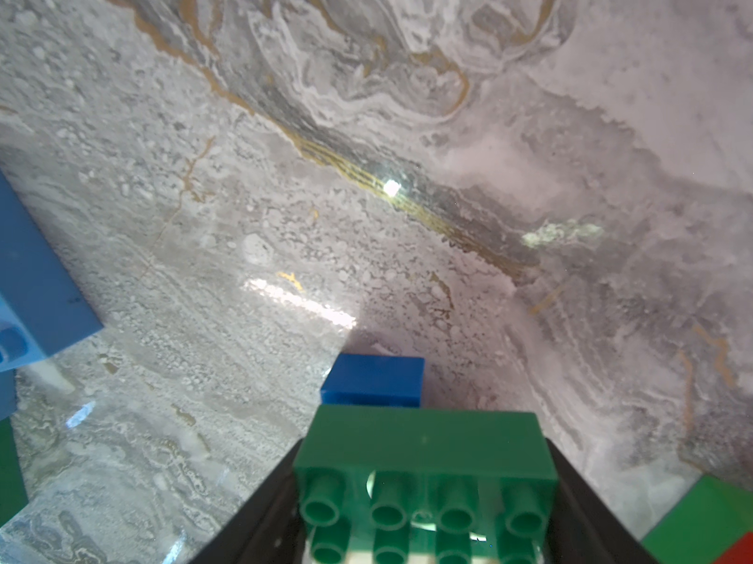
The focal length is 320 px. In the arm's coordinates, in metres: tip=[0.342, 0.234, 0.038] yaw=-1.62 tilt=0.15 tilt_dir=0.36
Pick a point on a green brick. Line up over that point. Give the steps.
Green brick: pixel (458, 473)
Where the gripper would land: (421, 456)
Offset right in the image ≈ 0.009 m
Offset up in the image ≈ 0.016 m, ignoring height (the point only appears below the landing spot because of the viewpoint)
Image right, in the arm's axes = (cos(yaw), sin(yaw)) = (cos(-1.62), sin(-1.62)) = (-0.049, -0.999)
Image up, in the arm's axes = (-sin(yaw), cos(yaw)) = (0.999, -0.049)
Move = offset right * image right + offset up * image up = 0.009 * (-0.049, -0.999) + 0.016 * (0.999, -0.049) = (0.016, -0.010) m
Target = tip + move = (0.342, 0.234) + (0.016, -0.010) = (0.358, 0.224) m
Length of the move = sqrt(0.016^2 + (-0.010)^2) = 0.019 m
Lined up already (within 0.02 m)? 0.019 < 0.02, so yes
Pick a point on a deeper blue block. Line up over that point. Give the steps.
Deeper blue block: pixel (367, 380)
Where the gripper would land: (421, 456)
Offset right in the image ≈ -0.019 m
Offset up in the image ≈ 0.015 m
Image right, in the arm's axes = (cos(yaw), sin(yaw)) = (cos(-1.62), sin(-1.62)) = (-0.049, -0.999)
Image up, in the arm's axes = (-sin(yaw), cos(yaw)) = (0.999, -0.049)
Move = offset right * image right + offset up * image up = -0.019 * (-0.049, -0.999) + 0.015 * (0.999, -0.049) = (0.016, 0.018) m
Target = tip + move = (0.342, 0.234) + (0.016, 0.018) = (0.358, 0.252) m
Length of the move = sqrt(0.016^2 + 0.018^2) = 0.024 m
Lined up already (within 0.02 m)? 0.024 >= 0.02, so no
